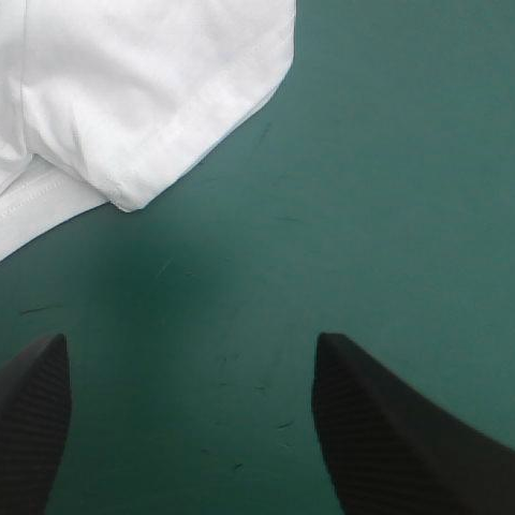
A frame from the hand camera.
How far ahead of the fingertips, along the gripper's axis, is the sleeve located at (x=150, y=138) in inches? 6.0 inches.
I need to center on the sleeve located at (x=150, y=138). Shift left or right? Left.
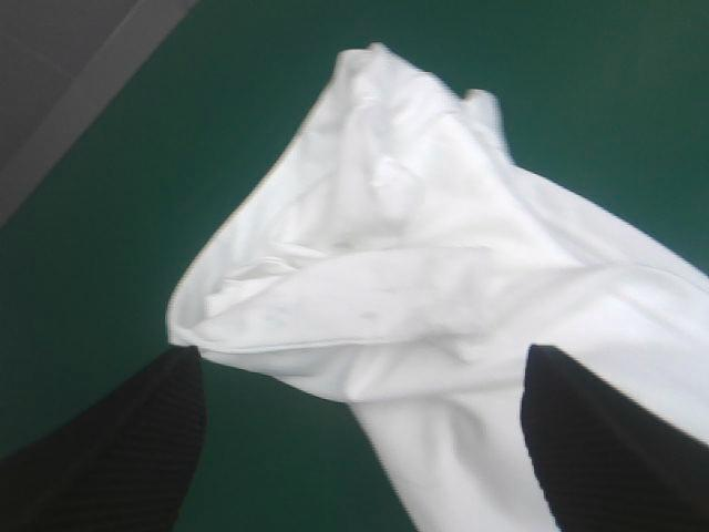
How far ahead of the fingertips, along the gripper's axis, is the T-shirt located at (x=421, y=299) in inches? 5.9 inches.
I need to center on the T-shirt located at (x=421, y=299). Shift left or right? Right.
